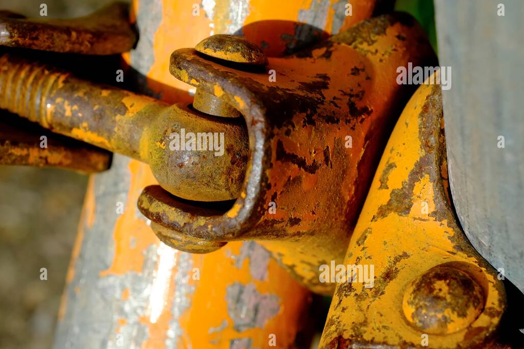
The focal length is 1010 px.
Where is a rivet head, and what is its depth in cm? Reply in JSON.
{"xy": [443, 300], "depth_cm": 25.1}
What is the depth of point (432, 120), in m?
0.274
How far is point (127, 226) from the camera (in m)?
0.325
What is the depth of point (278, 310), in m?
0.325
